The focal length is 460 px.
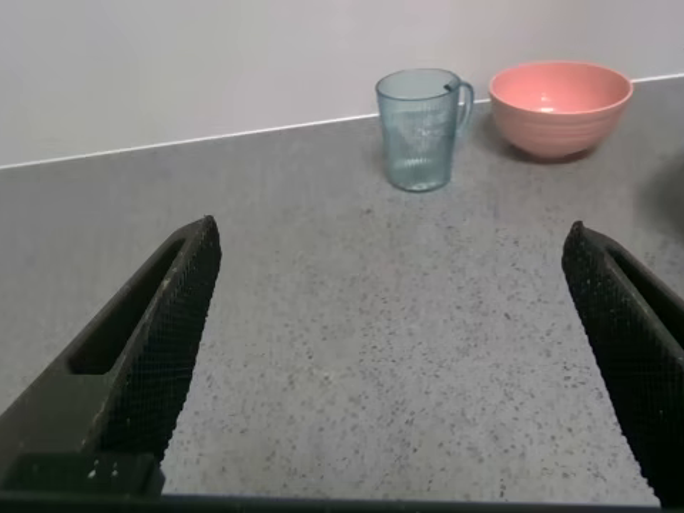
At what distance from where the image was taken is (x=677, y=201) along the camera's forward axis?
43.3 cm

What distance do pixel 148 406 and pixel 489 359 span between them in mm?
288

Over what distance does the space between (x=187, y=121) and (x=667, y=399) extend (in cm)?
69.1

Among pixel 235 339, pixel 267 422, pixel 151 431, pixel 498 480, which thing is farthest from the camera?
pixel 235 339

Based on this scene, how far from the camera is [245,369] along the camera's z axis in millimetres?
350

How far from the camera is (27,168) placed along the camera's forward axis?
679 millimetres

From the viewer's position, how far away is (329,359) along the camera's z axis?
347 millimetres

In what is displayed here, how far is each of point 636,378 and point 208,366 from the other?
12.53 inches

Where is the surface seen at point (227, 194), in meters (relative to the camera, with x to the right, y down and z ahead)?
(-0.137, -0.074, 0.553)

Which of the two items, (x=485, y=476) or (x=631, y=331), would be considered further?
(x=485, y=476)

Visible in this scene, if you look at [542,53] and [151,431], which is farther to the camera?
[542,53]

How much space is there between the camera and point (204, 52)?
61.1 centimetres

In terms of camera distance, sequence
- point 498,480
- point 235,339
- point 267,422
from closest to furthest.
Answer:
point 498,480 → point 267,422 → point 235,339

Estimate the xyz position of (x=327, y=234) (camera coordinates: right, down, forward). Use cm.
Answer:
(-1.5, -2.2, 46.7)

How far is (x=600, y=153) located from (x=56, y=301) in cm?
59.4

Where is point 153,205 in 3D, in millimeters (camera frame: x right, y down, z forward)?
(-226, -61, 554)

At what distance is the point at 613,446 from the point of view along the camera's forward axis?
271mm

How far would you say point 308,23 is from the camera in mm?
593

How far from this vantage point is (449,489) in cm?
26.5

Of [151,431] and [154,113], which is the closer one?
[151,431]

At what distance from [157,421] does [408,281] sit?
1.081 feet

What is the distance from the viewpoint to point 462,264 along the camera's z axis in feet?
1.336

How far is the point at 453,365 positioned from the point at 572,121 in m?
0.285
